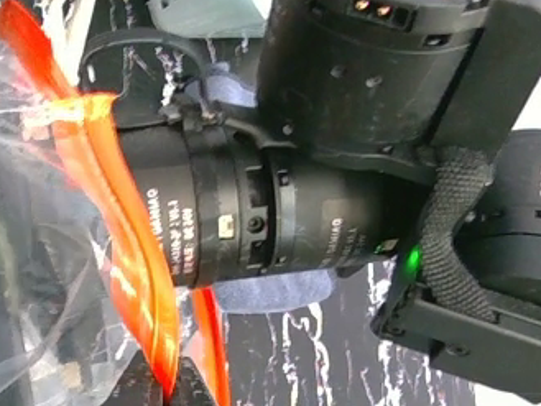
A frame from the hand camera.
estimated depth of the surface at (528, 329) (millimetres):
193
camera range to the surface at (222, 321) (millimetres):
452
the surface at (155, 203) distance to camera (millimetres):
188
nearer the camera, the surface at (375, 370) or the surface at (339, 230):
surface at (339, 230)
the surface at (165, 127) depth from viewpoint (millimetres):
204
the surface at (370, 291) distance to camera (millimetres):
654
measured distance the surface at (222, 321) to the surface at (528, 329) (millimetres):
285
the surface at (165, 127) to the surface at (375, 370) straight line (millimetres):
487
